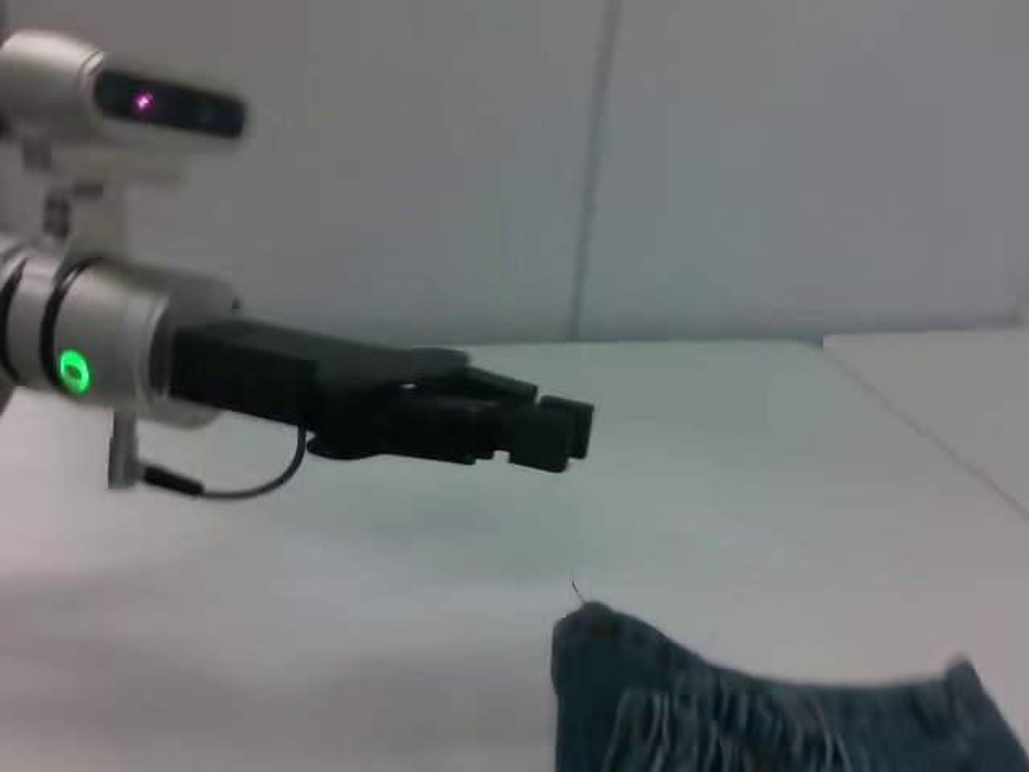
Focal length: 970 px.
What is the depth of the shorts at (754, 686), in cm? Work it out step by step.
Real span ≈ 16.8 cm
Edges: (553, 686), (983, 686)
Apparent span = 983 - 553 = 430 px
Depth = focal length · real span / apparent span = 970 · 16.8 / 430 = 37.9 cm
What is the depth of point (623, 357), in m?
0.714
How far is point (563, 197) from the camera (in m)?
0.722
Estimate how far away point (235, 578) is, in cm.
46.0
